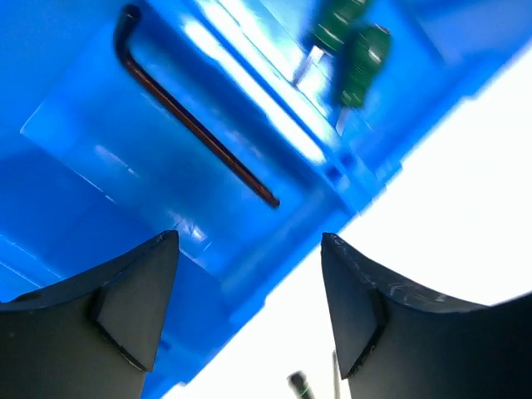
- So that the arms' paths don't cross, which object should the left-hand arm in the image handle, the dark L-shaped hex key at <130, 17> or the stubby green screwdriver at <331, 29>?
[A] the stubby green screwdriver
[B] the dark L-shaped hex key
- B
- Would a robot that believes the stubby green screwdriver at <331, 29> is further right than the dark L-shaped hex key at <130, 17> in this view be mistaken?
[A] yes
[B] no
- B
